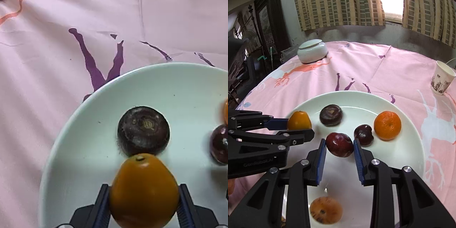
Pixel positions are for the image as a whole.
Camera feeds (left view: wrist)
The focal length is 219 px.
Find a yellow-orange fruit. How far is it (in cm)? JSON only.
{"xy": [144, 193], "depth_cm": 9.8}
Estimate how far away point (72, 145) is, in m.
0.14
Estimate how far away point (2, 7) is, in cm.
24.9
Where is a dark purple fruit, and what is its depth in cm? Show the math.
Location: (144, 131)
Edges: (117, 133), (169, 128)
Apparent size = sqrt((169 - 117)^2 + (133 - 128)^2) = 52 px
Real size ≈ 4.0 cm
Distance = focal length * real size / apparent size = 219 * 4.0 / 52 = 16.8 cm
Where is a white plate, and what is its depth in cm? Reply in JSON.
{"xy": [72, 150], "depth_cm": 14.5}
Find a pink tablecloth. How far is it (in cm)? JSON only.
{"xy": [1, 79], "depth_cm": 18.8}
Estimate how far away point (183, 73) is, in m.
0.19
